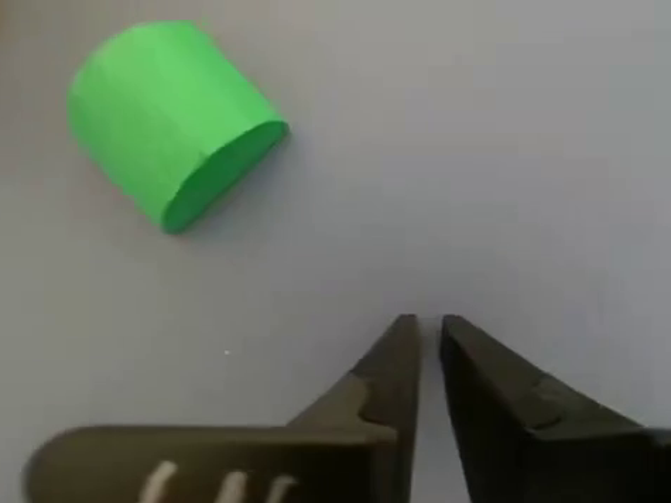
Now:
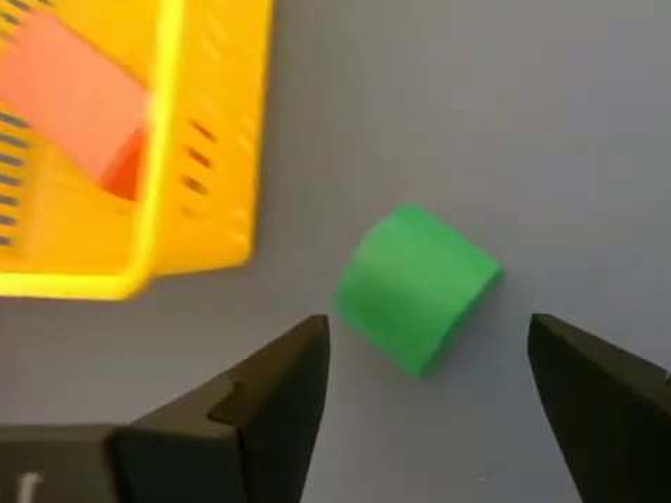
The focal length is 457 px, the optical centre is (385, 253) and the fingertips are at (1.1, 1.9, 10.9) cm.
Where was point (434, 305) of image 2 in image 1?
[181, 137]
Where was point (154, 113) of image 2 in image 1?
out of view
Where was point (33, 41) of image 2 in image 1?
out of view
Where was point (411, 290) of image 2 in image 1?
[154, 114]
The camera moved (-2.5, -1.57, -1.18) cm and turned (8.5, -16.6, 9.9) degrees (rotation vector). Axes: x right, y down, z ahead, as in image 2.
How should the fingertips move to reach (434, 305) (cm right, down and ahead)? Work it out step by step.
Same point in image 1: (181, 137)
Lens distortion: small
Without the rotation = (181, 137) rotated by (-8.5, 16.6, -9.9) degrees = (318, 236)
Disparity in x = 318 - 434 = -116 px
Pixels from centre = 318 - 385 = -67 px
Depth = (focal length * move right - pixels from centre * move ahead) / disparity = (457 * (-2.5) - (-67) * (-1.18)) / (-116) = (-1142.5 - 79.06) / (-116) = -1221.56 / (-116) = 10.5 cm
Right of the camera = (x - centre x) * depth / focal length = (434 - 385) * 10.5 / 457 = 1.1 cm
Down from the camera = (y - centre y) * depth / focal length = (305 - 253) * 10.5 / 457 = 1.2 cm
Offset = (right, down, depth) - fingertips = (1.1, 1.2, 10.5) - (1.1, 1.9, 10.9) = (0.0, -0.7, -0.4) cm
Is that point where the fingertips would close? yes
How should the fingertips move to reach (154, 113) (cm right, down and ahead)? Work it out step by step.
Same point in image 1: out of view, so can't triangulate
Estimated depth: about 8.9 cm
Right of the camera = (x - centre x) * depth / focal length = (154 - 385) * 8.9 / 457 = -4.5 cm
Down from the camera = (y - centre y) * depth / focal length = (113 - 253) * 8.9 / 457 = -2.7 cm
Offset = (right, down, depth) - fingertips = (-4.5, -2.7, 8.9) - (1.1, 1.9, 10.9) = (-5.6, -4.6, -2.0) cm
Is that point where the fingertips would close? no
